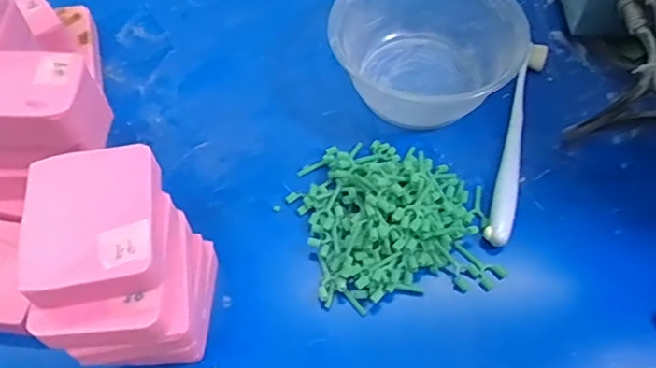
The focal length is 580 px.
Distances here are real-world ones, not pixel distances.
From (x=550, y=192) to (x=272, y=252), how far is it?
0.19 m

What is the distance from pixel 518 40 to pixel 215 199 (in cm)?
24.1

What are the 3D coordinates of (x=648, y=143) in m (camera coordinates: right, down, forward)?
(0.228, -0.029, 0.413)

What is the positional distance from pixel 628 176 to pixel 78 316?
35.7cm

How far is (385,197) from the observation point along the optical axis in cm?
36.5

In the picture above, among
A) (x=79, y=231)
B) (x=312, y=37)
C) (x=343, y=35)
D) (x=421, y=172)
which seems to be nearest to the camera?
(x=79, y=231)

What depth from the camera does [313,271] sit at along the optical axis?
36.4cm

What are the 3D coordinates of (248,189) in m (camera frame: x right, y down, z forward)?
(-0.055, 0.004, 0.401)

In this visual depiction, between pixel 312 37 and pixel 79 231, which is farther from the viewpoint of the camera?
pixel 312 37

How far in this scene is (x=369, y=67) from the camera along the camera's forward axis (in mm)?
453

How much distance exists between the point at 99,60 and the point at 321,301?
264mm

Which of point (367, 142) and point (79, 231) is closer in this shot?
point (79, 231)

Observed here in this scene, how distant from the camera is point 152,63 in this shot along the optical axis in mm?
464

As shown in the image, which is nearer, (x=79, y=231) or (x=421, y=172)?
(x=79, y=231)

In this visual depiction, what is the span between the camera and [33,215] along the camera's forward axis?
260 millimetres

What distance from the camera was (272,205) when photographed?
15.46 inches

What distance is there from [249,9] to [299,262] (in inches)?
9.84

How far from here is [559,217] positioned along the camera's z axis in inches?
15.13

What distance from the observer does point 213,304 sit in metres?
0.35

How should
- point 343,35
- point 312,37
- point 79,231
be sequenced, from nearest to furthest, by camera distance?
point 79,231 < point 343,35 < point 312,37

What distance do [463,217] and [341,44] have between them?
14.5cm

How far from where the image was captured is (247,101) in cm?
44.8

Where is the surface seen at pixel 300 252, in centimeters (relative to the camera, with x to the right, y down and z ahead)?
(-1.8, 4.4, 37.3)
